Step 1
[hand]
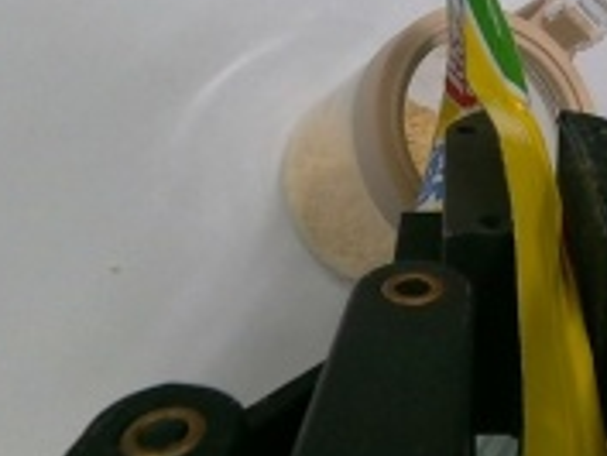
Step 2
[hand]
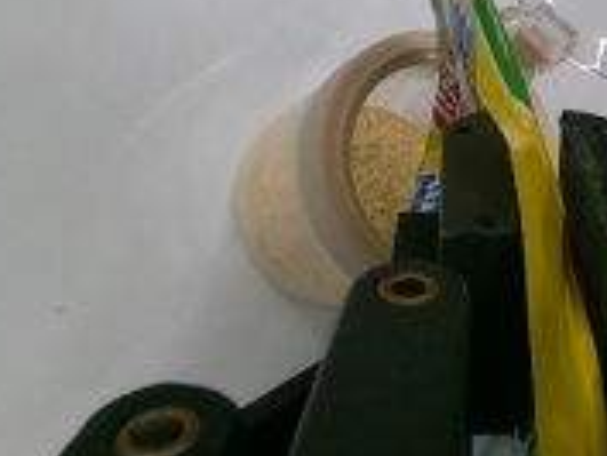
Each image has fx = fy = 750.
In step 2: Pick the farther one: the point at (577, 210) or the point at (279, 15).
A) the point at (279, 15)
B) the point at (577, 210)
A
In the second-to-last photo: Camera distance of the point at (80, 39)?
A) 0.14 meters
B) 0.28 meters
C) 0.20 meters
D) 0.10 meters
B
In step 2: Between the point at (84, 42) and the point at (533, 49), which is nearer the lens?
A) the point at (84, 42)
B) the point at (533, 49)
B
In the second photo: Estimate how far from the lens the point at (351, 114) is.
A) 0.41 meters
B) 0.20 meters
B
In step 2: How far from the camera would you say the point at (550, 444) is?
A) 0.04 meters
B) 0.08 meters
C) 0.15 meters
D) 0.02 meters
B
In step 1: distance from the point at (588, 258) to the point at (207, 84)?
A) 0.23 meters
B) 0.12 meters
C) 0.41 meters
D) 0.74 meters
A
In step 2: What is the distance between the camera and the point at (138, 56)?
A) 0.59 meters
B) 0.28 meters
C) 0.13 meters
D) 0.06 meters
B
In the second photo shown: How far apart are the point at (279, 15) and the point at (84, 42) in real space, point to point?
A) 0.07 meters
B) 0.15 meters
A
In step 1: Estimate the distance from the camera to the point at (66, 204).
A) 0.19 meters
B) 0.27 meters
B
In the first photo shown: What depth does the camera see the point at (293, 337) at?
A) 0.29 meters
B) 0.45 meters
A
